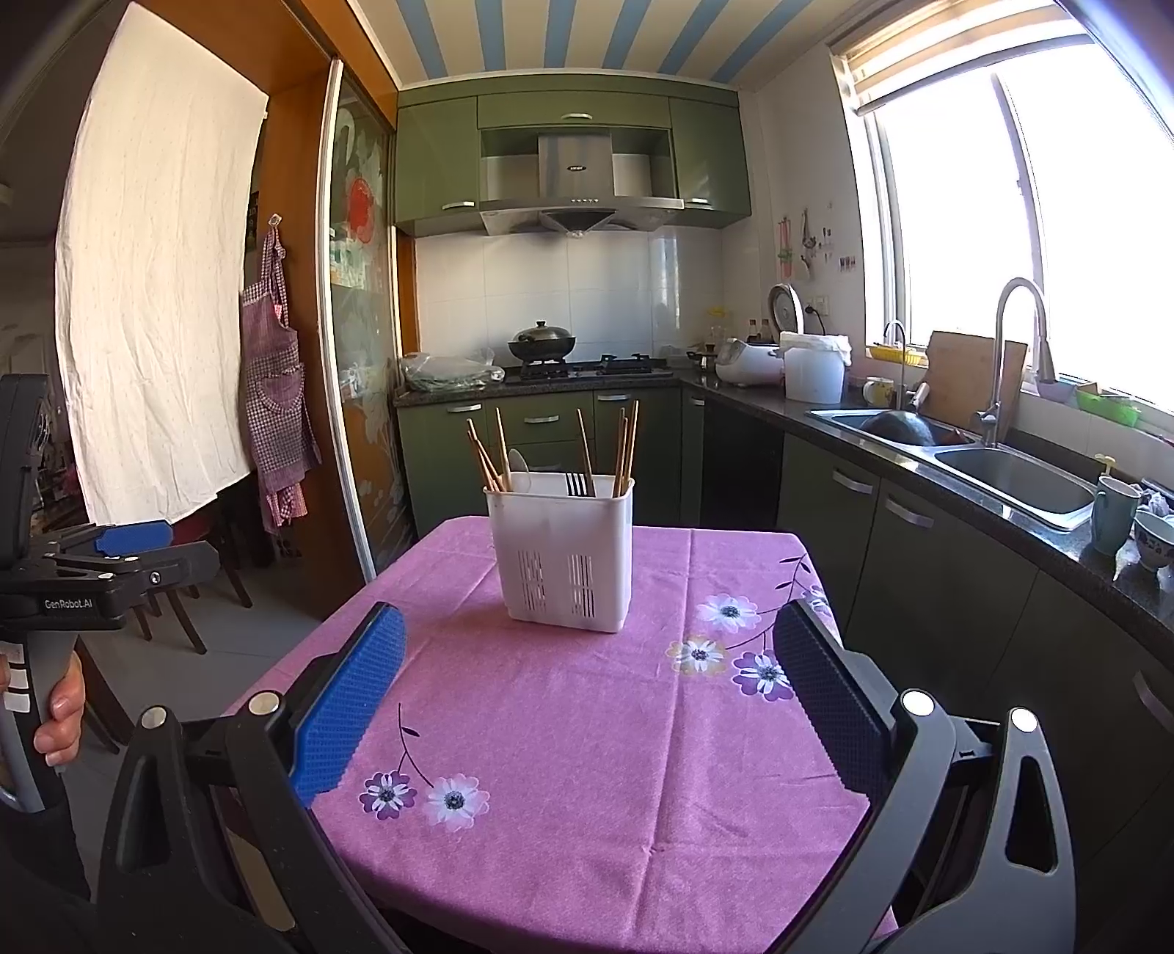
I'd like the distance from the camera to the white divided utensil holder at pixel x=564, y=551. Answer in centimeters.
Around 43.9cm

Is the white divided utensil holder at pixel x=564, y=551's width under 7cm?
No

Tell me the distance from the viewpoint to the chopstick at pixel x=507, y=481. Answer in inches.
Around 18.9in

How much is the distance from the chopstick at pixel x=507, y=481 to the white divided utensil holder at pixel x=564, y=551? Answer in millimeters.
Around 102mm

